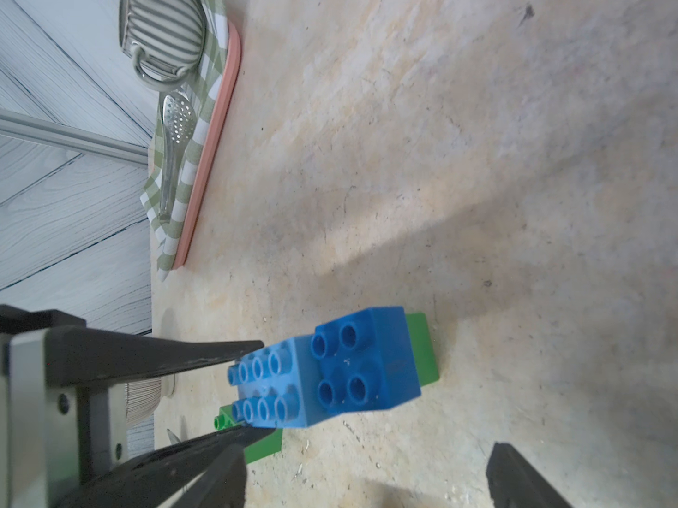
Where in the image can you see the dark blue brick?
(365, 363)

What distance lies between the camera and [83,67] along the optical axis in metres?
0.588

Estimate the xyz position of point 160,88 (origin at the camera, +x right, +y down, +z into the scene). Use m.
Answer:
(-0.214, -0.188, 0.419)

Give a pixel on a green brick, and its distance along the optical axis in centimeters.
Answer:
(423, 348), 14.0 centimeters

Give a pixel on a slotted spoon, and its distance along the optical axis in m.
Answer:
(174, 138), 0.446 m

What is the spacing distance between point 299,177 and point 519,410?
205 mm

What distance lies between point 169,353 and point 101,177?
750mm

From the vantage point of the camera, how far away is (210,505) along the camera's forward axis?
72mm

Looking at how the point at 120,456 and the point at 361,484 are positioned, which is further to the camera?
the point at 361,484

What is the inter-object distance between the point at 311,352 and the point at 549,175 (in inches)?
4.40

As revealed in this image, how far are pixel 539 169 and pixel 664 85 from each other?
0.130ft

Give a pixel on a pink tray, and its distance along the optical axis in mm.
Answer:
(216, 124), 365 mm

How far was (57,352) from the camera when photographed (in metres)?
0.118

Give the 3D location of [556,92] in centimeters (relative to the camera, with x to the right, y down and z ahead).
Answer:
(8.3, -5.7, 11.3)

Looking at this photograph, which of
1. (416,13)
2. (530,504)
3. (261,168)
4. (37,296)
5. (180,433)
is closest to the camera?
(530,504)

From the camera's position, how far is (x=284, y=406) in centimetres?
12.4

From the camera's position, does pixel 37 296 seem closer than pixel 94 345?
No

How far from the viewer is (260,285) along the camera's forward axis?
0.291 metres

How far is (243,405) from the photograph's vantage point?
0.147 meters

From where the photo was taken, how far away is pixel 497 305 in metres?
0.123

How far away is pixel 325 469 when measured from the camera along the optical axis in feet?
0.665
